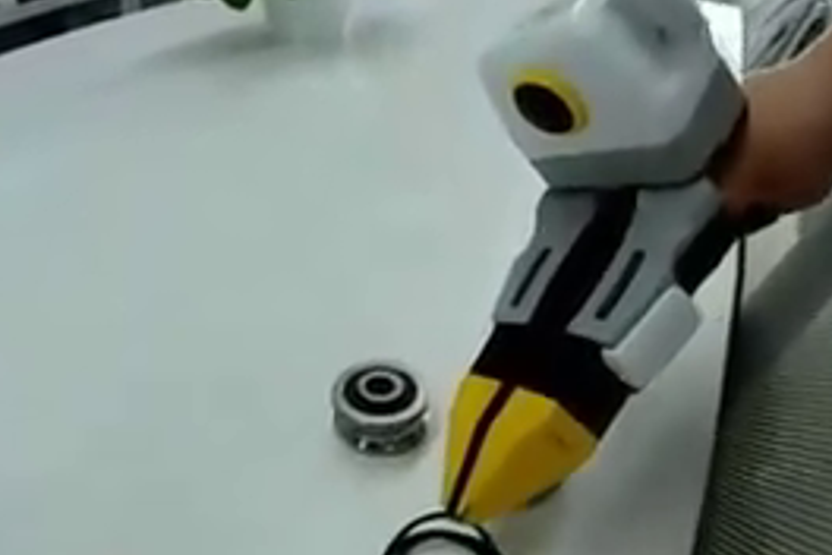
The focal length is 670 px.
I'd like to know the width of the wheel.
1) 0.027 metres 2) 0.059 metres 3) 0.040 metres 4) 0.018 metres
3) 0.040 metres
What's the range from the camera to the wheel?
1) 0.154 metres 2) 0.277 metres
2) 0.277 metres
